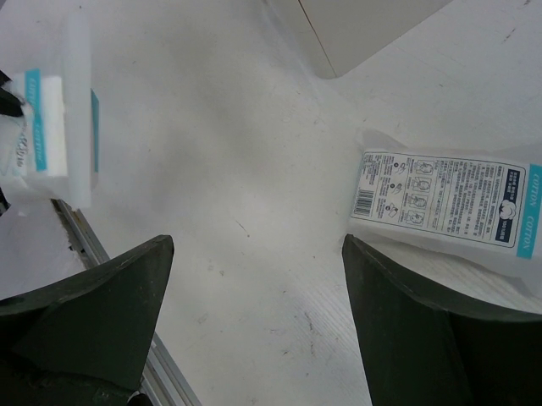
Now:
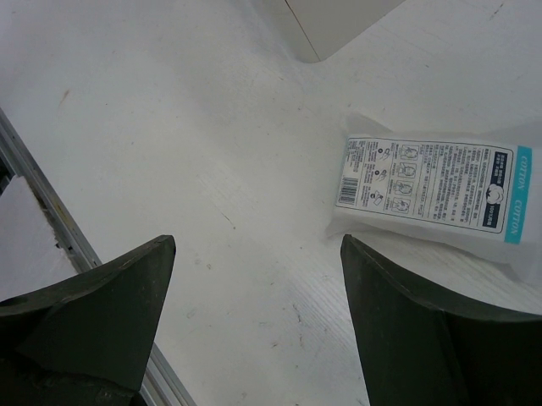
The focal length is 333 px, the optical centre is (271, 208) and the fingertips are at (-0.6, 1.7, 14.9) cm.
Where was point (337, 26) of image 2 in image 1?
[355, 45]
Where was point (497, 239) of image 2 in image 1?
[509, 253]
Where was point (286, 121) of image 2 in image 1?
[303, 133]
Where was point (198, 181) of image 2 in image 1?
[214, 189]
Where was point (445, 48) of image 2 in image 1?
[459, 69]
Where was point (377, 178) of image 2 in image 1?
[392, 191]
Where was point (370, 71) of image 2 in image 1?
[385, 88]
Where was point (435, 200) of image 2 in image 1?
[449, 214]
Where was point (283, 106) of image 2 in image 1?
[299, 119]
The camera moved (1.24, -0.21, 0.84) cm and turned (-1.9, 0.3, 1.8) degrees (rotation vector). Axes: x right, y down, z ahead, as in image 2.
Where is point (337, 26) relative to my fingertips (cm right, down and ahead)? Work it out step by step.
In image 1: (355, 45)
Lens distortion: small
Without the rotation = (355, 45) rotated by (1.9, -0.3, -1.8) degrees = (349, 29)
Shift in x = 349 - 337 = 12 px
Pixels from centre = 349 - 271 = 78 px
Depth = (focal length · move right - pixels from centre · move ahead) / shift = (333 · 1.24 - 78 · 0.84) / 12 = (412.92 - 65.52) / 12 = 347.4 / 12 = 28.9 cm
Right of the camera ≈ 5.8 cm
Down from the camera ≈ -15.9 cm
From the fingertips = (right, down, depth) - fingertips = (5.8, -15.9, 28.9) - (-0.6, 1.7, 14.9) = (6.4, -17.6, 14.0) cm
Would closing now pinch that exact spot? no
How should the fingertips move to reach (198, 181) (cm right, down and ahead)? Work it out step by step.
In image 1: (214, 189)
Lens distortion: small
Without the rotation = (214, 189) rotated by (1.9, -0.3, -1.8) degrees = (211, 180)
Shift in x = 211 - 198 = 13 px
Pixels from centre = 211 - 271 = -60 px
Depth = (focal length · move right - pixels from centre · move ahead) / shift = (333 · 1.24 - (-60) · 0.84) / 13 = (412.92 - (-50.4)) / 13 = 463.32 / 13 = 35.6 cm
Right of the camera = (x - centre x) · depth / focal length = (198 - 271) · 35.6 / 333 = -7.8 cm
Down from the camera = (y - centre y) · depth / focal length = (181 - 208) · 35.6 / 333 = -2.9 cm
From the fingertips = (right, down, depth) - fingertips = (-7.8, -2.9, 35.6) - (-0.6, 1.7, 14.9) = (-7.2, -4.6, 20.7) cm
Would closing now pinch that exact spot? no
